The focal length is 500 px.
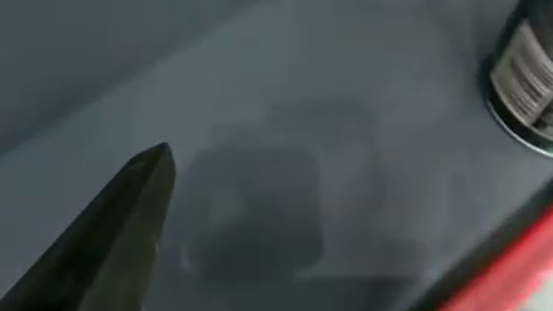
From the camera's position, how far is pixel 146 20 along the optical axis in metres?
0.228

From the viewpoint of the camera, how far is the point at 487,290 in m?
0.172

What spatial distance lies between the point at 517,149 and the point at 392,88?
5.5 cm

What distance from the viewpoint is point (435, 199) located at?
181mm

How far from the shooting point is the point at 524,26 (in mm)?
161

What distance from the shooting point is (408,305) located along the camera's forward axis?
16.5 cm

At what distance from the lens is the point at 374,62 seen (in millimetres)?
210

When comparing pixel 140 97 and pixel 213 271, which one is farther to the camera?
pixel 140 97

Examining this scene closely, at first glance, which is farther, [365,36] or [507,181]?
[365,36]

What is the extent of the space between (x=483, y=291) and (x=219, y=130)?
11.6 cm

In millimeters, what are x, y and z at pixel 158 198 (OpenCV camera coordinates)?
(-27, 10, 122)

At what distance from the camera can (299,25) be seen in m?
0.221

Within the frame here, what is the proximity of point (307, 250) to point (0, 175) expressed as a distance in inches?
4.68

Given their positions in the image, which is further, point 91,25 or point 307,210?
point 91,25

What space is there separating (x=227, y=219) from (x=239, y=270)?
0.019 metres

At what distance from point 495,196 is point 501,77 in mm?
45

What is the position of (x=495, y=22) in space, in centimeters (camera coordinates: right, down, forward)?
(9.6, -5.8, 21.4)

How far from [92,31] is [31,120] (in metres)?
0.046

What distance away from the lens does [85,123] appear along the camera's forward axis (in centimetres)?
20.8

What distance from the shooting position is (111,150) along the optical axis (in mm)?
201

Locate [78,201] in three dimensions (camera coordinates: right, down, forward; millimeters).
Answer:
(-72, 17, 193)
